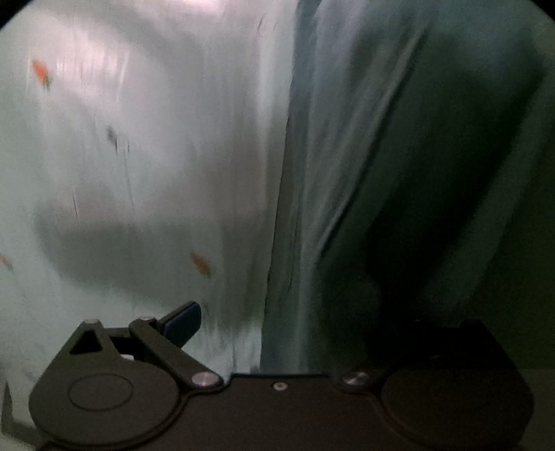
Not the pixel distance, the real one: how far is the sheet seen at (138, 173) from the surface at (101, 229) (m)? Digits only.
0.124
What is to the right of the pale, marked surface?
A dark blue-green cloth is to the right of it.
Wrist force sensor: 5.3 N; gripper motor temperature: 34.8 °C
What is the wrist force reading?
The wrist force sensor reads 5.3 N.
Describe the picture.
A blurry close-up shows dark blue-green cloth beside a pale surface with small orange and grey marks, with black gripper parts along the bottom edge.
In this picture, how far from the camera is the sheet seen at (138, 173) (m)? Digits only.
0.300
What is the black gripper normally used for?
It is used for grasping and holding objects.
